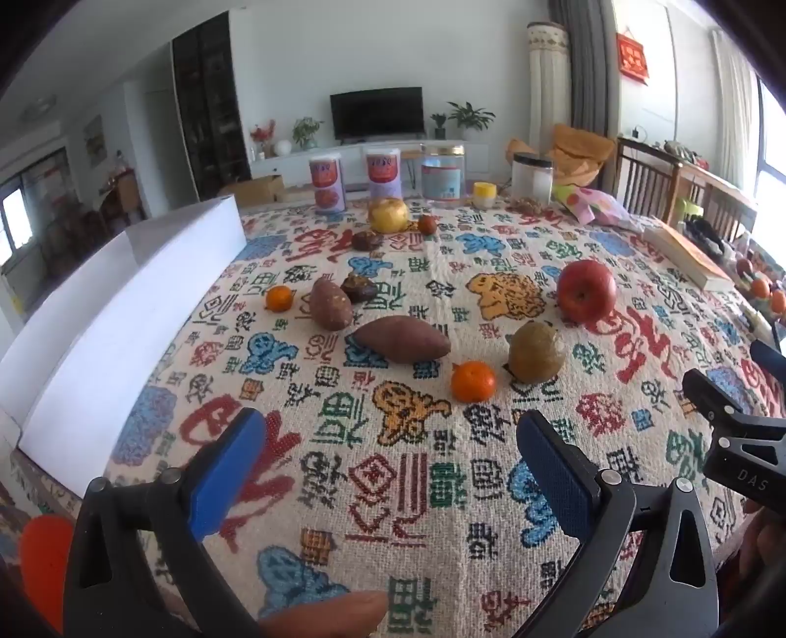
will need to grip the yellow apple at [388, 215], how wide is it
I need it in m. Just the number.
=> 0.064
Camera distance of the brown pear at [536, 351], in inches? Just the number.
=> 8.1
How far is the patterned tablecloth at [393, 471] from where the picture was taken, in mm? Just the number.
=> 184
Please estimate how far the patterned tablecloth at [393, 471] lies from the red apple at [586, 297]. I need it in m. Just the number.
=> 0.232
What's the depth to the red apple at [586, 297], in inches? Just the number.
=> 9.7
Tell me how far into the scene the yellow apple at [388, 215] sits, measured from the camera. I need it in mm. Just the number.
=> 443
